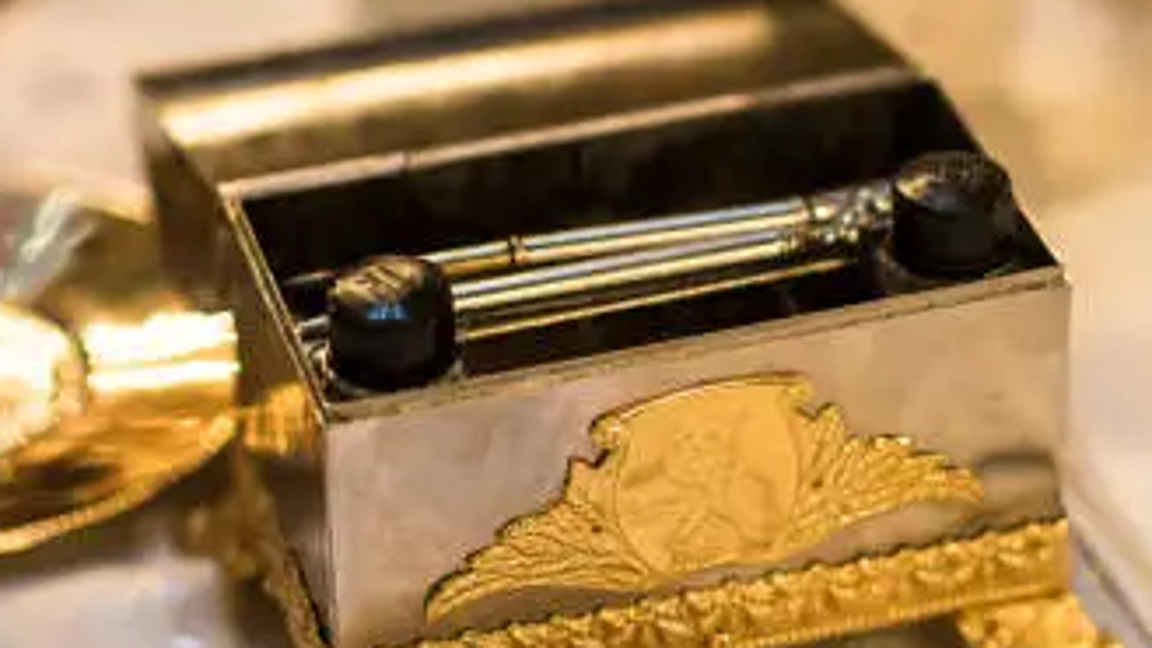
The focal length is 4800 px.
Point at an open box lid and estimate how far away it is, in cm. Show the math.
Location: (477, 92)
Edge pixels: (148, 162), (849, 15)
Size in pixels = √((849 − 148)² + (162 − 15)²) = 716 px
Actual size ≈ 13.3 cm
Depth = focal length × actual size ÷ size in pixels = 4800 × 13.3 ÷ 716 = 89.2 cm
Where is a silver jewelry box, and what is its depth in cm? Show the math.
Location: (611, 408)
Edge pixels: (183, 281), (1052, 457)
Size in pixels = √((1052 − 183)² + (457 − 281)²) = 887 px
Actual size ≈ 15.4 cm
Depth = focal length × actual size ÷ size in pixels = 4800 × 15.4 ÷ 887 = 83.3 cm
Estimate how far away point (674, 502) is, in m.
0.82
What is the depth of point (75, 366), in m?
0.88
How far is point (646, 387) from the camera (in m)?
0.81
